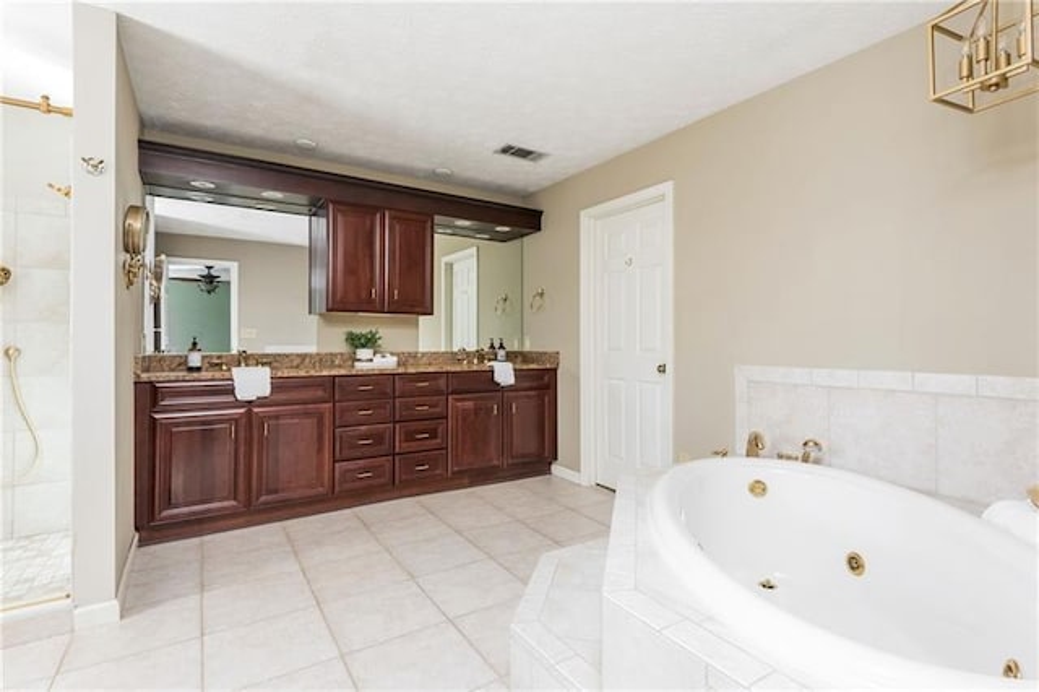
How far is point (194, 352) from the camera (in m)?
3.186
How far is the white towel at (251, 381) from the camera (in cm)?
300.6
